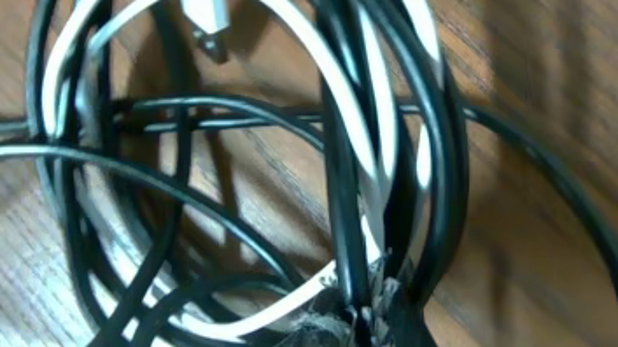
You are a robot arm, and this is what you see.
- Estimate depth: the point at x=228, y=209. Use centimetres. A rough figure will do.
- 17 centimetres.
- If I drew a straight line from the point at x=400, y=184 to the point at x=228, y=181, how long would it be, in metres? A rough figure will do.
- 0.08 metres.
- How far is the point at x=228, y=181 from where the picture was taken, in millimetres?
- 166 millimetres.
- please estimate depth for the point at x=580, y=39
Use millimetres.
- 145 millimetres.
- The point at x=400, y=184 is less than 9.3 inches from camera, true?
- Yep.
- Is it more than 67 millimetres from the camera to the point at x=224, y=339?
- Yep.
